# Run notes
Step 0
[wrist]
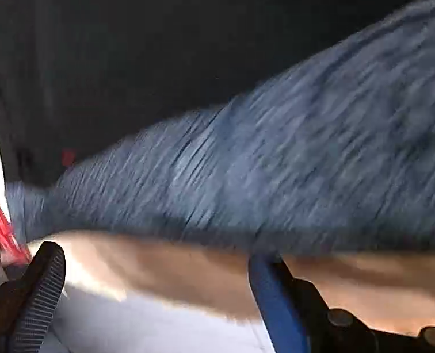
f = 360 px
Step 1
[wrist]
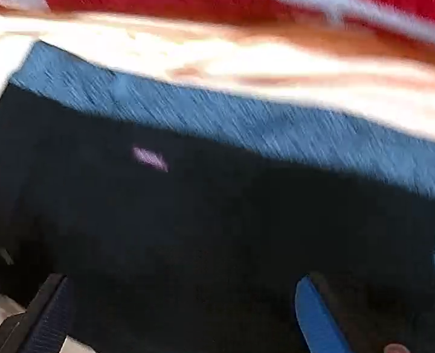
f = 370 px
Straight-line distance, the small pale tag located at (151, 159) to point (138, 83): 5.2 cm.
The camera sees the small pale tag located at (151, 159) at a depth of 24.5 cm.
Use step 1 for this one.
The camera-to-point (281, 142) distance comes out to 22.4 cm.
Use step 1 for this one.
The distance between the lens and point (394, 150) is 19.6 cm.
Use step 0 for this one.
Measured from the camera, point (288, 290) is 9.6 cm away.
